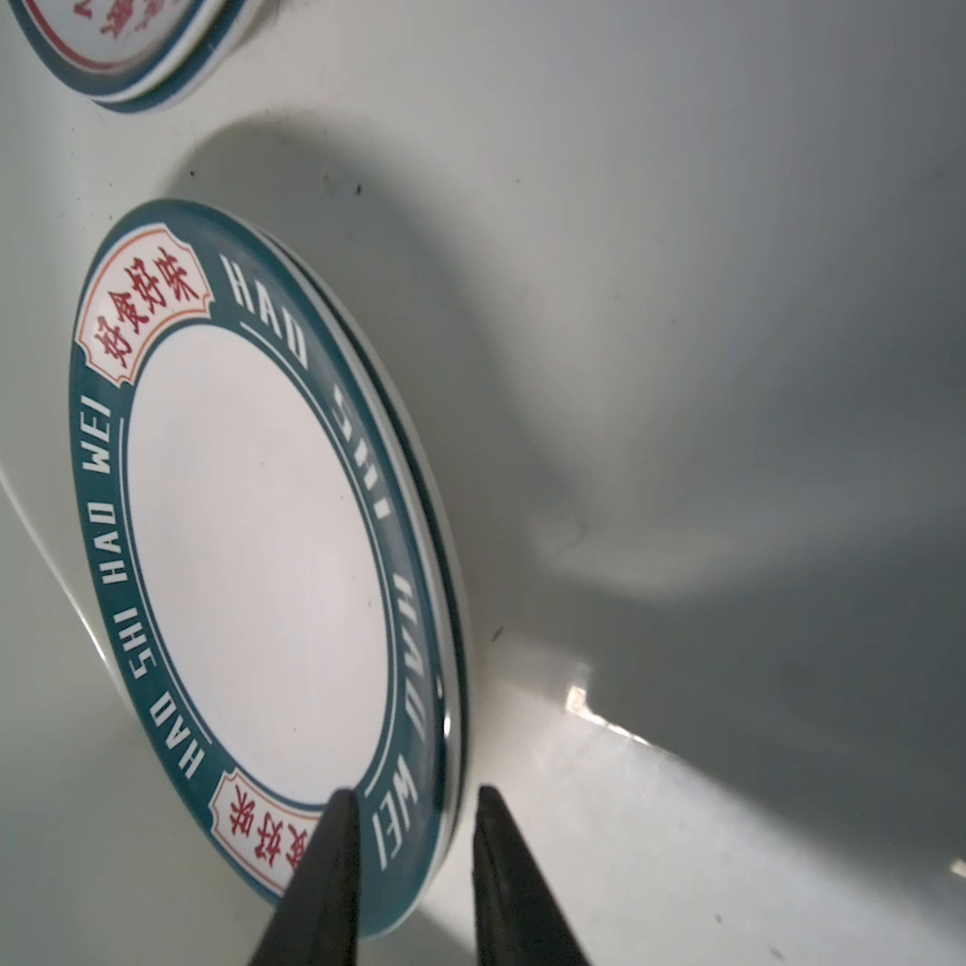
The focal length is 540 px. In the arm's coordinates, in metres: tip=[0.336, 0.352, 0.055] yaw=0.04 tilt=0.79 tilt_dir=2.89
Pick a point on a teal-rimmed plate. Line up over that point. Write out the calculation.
Teal-rimmed plate: at (256, 519)
Where the gripper would land: (425, 794)
Gap right in the picture: about -0.068 m
Gap up in the picture: about 0.032 m
Picture right, in the arm's axes = (cos(yaw), sin(yaw)) = (cos(0.04), sin(0.04)) = (0.999, 0.040)
Picture up, in the arm's axes = (-sin(yaw), cos(yaw)) = (-0.040, 0.999)
Move = gap right * picture right + gap up * picture up = -0.068 * (0.999, 0.040) + 0.032 * (-0.040, 0.999) = (-0.069, 0.029) m
Goal = tip + move = (0.336, 0.352) + (-0.069, 0.029) = (0.267, 0.381) m
Length of the move = sqrt((-0.069)^2 + 0.029^2) = 0.075 m
Lined up before the move (within 0.02 m)? 0.075 >= 0.02, so no
